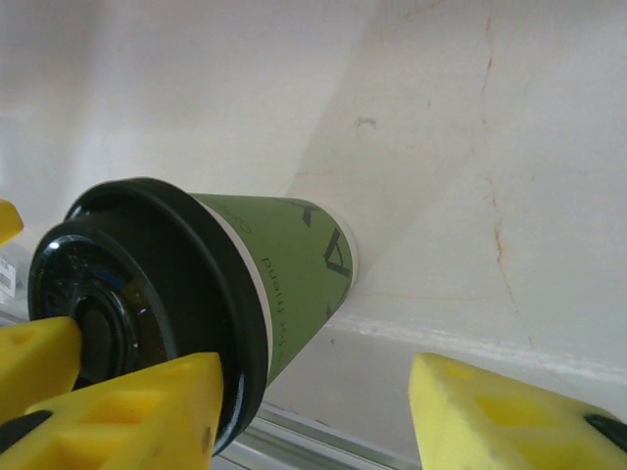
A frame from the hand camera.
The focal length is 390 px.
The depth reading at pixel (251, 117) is 217 millimeters.
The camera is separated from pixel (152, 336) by 94 millimeters.
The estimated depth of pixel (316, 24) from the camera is 191 millimeters.
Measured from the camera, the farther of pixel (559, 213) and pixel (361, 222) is pixel (361, 222).
